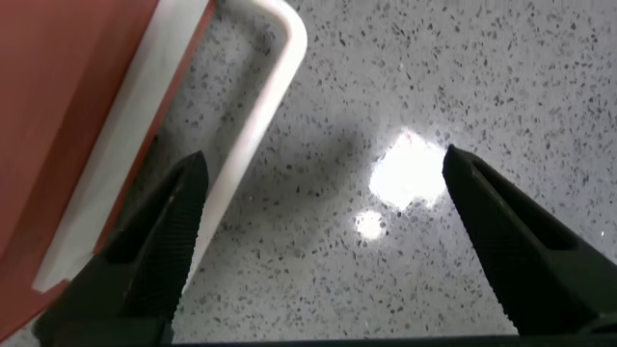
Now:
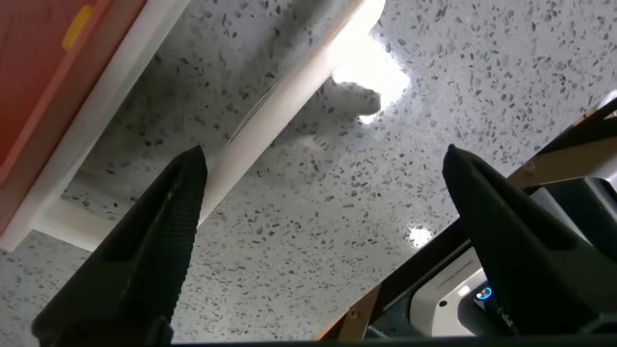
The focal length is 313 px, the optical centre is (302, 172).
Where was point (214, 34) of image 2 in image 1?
[435, 229]
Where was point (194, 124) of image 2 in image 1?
[424, 291]
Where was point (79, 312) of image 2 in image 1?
on the gripper
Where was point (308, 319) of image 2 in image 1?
out of view
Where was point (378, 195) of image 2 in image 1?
hidden
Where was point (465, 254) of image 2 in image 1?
out of view
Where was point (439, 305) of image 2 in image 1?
out of view
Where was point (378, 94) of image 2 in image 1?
hidden
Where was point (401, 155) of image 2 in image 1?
hidden
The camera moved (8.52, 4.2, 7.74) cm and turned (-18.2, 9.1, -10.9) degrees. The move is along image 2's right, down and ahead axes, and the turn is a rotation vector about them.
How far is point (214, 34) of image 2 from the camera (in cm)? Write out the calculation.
In image 1: (435, 229)
Lens distortion: small
Without the rotation = (435, 229) rotated by (18.2, -9.1, 10.9) degrees = (375, 147)
Parallax in x = 375 - 214 = 161 px
Pixels from centre = 375 - 302 = 73 px
Depth = (focal length × move right - pixels from centre × move ahead) / parallax = (313 × 8.52 - 73 × 7.74) / 161 = (2666.76 - 565.02) / 161 = 2101.74 / 161 = 13.1 cm
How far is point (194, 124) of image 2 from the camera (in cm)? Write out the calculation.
In image 1: (424, 291)
Lens distortion: small
Without the rotation = (424, 291) rotated by (18.2, -9.1, 10.9) degrees = (350, 198)
Parallax in x = 350 - 194 = 156 px
Pixels from centre = 350 - 302 = 48 px
Depth = (focal length × move right - pixels from centre × move ahead) / parallax = (313 × 8.52 - 48 × 7.74) / 156 = (2666.76 - 371.52) / 156 = 2295.24 / 156 = 14.7 cm
